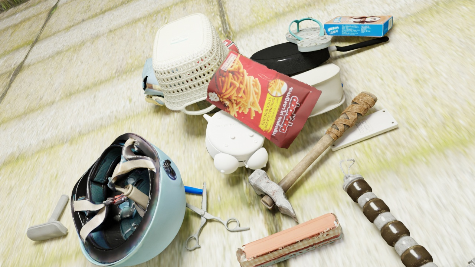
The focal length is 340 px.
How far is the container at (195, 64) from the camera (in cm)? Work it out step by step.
Edge pixels: (193, 14), (193, 115)
True size ≈ 24.5 cm
Apparent size = 115 - 14 = 101 px
Depth = focal length × true size / apparent size = 340 × 24.5 / 101 = 82.5 cm
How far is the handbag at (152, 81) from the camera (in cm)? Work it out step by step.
Edge pixels: (147, 59), (160, 105)
True size ≈ 14.0 cm
Apparent size = √((160 - 147)² + (105 - 59)²) = 48 px
Depth = focal length × true size / apparent size = 340 × 14.0 / 48 = 99.2 cm
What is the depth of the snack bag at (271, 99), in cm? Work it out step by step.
Edge pixels: (215, 71), (305, 122)
True size ≈ 21.0 cm
Apparent size = √((305 - 215)² + (122 - 71)²) = 103 px
Depth = focal length × true size / apparent size = 340 × 21.0 / 103 = 69.3 cm
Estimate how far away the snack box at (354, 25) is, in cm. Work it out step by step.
Edge pixels: (323, 26), (392, 26)
True size ≈ 17.8 cm
Apparent size = 392 - 323 = 69 px
Depth = focal length × true size / apparent size = 340 × 17.8 / 69 = 87.7 cm
